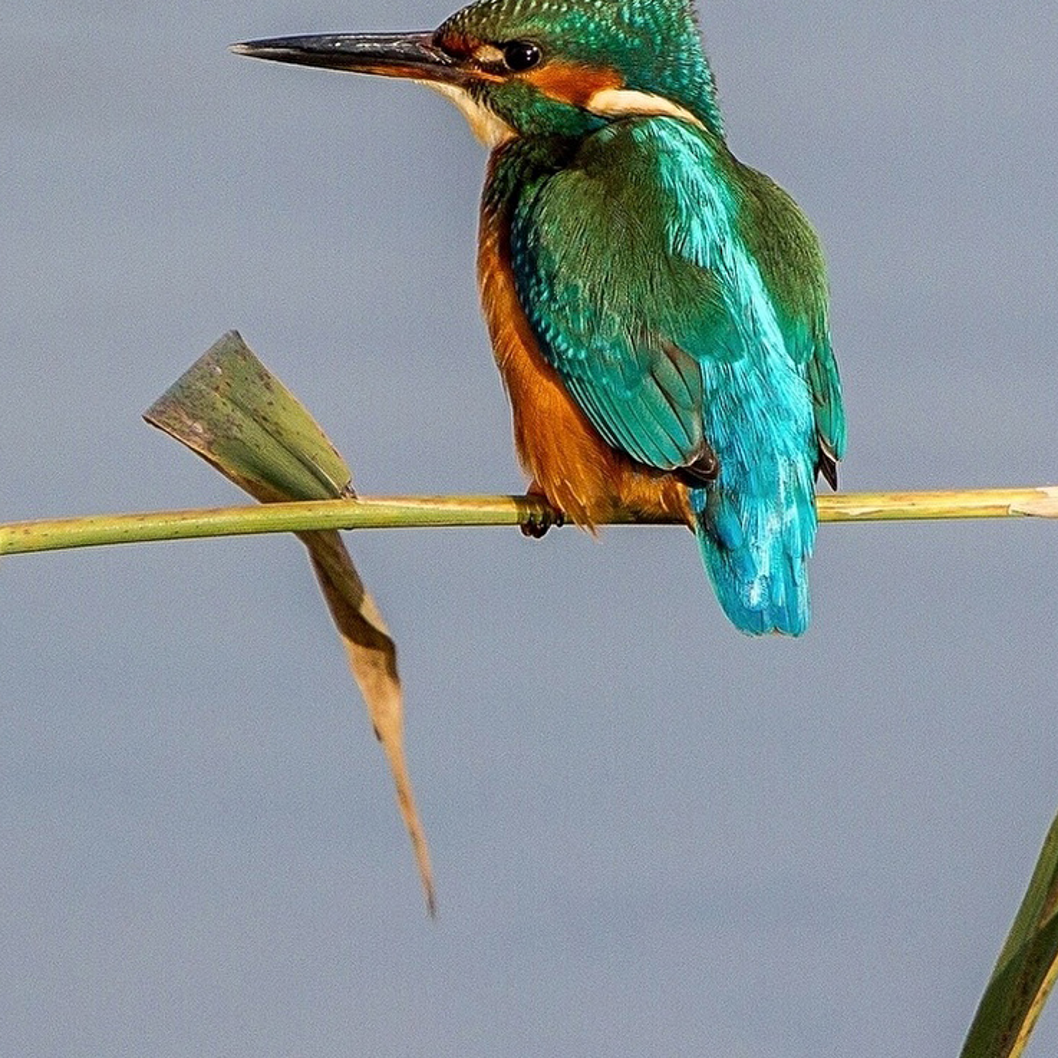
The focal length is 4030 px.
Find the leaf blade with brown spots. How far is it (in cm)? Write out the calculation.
Position in the image: (302, 474)
Opposite edges: (214, 345), (431, 903)
Size in pixels = sqrt((431 - 214)**2 + (903 - 345)**2) = 599 px
True size ~ 10.8 cm
Depth = focal length * true size / size in pixels = 4030 * 10.8 / 599 = 72.7 cm
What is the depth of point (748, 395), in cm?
88.9
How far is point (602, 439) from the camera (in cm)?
91.8
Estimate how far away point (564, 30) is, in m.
1.00
